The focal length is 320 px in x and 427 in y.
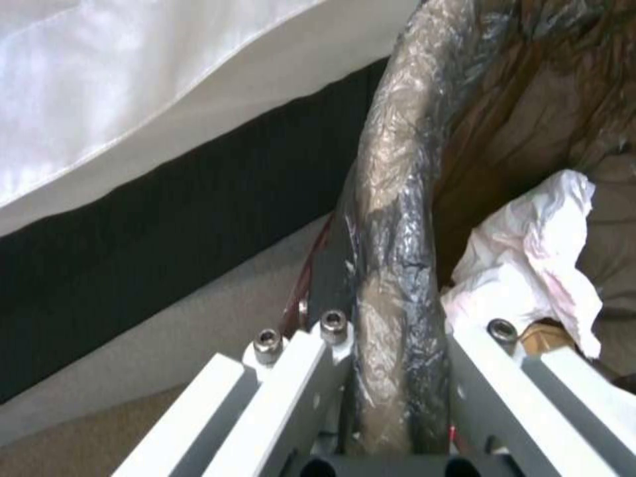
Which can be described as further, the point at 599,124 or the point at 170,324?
the point at 170,324

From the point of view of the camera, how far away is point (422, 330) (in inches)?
3.76

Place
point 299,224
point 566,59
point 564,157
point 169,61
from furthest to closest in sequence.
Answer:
point 299,224
point 564,157
point 566,59
point 169,61

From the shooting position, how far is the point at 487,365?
8.5 centimetres

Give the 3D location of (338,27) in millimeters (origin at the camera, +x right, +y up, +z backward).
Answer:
(15, 110, -220)

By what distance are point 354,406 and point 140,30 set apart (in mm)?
132

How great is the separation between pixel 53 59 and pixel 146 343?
0.939 feet

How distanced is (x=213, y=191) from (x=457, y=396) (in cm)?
24.0

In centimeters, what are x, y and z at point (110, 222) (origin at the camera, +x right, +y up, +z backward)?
(-16.3, 1.1, -25.3)

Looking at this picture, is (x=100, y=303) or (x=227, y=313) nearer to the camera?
(x=100, y=303)

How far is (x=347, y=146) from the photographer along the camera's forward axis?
0.333 m

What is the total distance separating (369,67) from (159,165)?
18.9 centimetres

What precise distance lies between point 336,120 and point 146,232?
18.6 centimetres

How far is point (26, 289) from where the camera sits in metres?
0.252

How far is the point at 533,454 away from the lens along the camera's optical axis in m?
0.066

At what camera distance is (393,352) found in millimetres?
94

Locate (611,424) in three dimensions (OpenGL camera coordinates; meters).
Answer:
(0.065, -0.030, -0.070)

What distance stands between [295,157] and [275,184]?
2.8 centimetres

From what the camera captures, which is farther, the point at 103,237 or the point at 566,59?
the point at 103,237

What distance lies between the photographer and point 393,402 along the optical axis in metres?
0.091

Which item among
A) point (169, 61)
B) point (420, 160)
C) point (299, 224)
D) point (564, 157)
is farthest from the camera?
point (299, 224)

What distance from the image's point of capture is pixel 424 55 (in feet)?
0.394

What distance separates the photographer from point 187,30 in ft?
0.453
